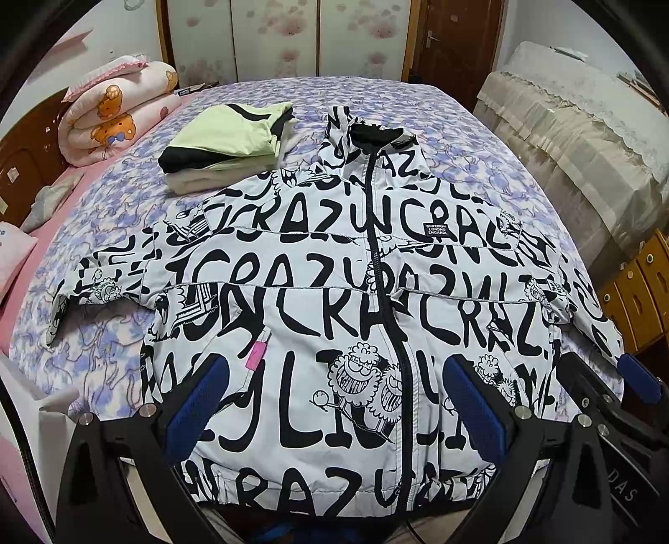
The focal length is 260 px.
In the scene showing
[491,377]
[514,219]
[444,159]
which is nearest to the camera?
[491,377]

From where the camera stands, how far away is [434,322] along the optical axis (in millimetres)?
321

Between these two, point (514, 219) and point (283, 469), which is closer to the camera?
point (283, 469)

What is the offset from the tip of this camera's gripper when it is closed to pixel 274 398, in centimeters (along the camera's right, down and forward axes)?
(-6.3, 8.8, 12.3)

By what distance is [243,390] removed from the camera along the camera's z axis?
25.4 centimetres

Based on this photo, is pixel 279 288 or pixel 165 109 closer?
pixel 279 288

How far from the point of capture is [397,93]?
0.958 metres

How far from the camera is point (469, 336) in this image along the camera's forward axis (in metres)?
0.295

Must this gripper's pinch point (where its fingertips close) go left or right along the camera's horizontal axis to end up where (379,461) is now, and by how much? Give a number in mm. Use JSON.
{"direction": "right", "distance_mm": 49}

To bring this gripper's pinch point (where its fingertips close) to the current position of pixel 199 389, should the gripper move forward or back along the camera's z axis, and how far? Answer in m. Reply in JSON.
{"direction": "back", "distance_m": 0.051}

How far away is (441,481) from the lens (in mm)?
215

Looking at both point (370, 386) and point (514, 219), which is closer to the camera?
point (370, 386)

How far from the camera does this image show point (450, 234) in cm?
40.8

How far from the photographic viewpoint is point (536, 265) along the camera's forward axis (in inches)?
14.24

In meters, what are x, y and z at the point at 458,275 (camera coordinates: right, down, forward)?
(0.188, -0.012, 0.353)

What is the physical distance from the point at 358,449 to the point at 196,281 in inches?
11.77

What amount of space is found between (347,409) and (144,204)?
607 millimetres

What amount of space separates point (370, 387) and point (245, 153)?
447 mm

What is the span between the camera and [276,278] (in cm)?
35.4

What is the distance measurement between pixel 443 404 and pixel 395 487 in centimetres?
11.3

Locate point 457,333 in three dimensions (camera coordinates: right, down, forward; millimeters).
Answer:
(156, 63, 293)

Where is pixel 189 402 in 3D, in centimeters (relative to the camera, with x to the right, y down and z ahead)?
(-4.9, 4.0, 7.1)

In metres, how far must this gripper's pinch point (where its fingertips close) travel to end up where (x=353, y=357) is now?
0.144

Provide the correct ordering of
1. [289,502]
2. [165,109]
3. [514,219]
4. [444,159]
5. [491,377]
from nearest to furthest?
1. [289,502]
2. [491,377]
3. [514,219]
4. [444,159]
5. [165,109]

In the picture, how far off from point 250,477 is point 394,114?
1023mm

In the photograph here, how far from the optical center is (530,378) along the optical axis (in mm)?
262

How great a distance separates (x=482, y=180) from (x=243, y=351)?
635mm
